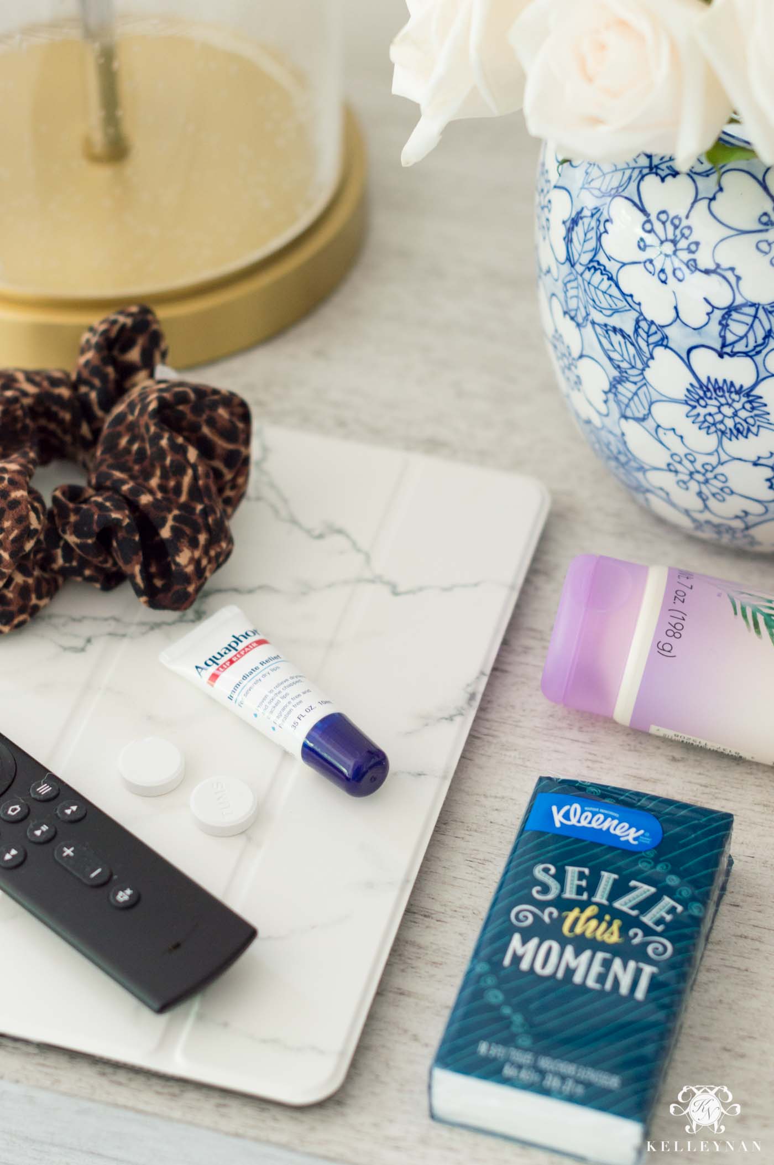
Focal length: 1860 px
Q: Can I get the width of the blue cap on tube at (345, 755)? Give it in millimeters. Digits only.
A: 16
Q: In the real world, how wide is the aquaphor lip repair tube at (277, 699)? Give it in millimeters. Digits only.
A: 20
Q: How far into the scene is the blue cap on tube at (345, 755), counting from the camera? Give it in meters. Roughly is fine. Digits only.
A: 0.51
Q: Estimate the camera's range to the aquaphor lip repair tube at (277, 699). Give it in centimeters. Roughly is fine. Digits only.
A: 52
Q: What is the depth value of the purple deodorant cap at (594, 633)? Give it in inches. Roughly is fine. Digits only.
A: 20
